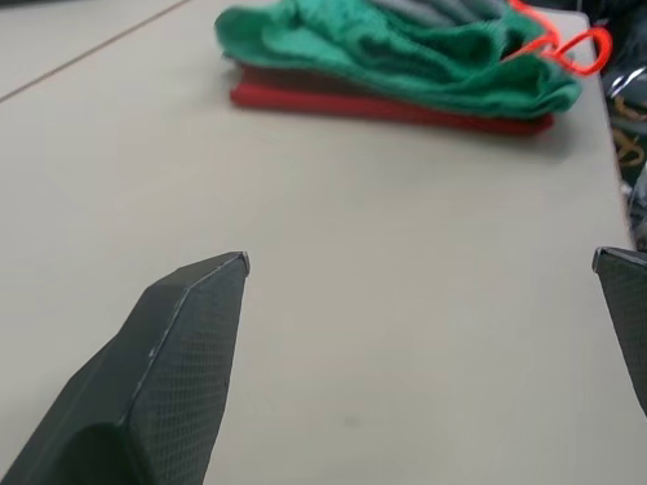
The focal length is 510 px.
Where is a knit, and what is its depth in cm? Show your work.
Location: (323, 29)
Endpoints: (269, 6), (573, 78)
Size in the image = sqrt((573 - 269)**2 + (78 - 6)**2) = 312 px
Real size ~ 21.3 cm
Distance = focal length * real size / size in the image = 510 * 21.3 / 312 = 34.8 cm
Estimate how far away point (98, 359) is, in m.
0.063
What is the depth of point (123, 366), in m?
0.060
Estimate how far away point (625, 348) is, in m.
0.092
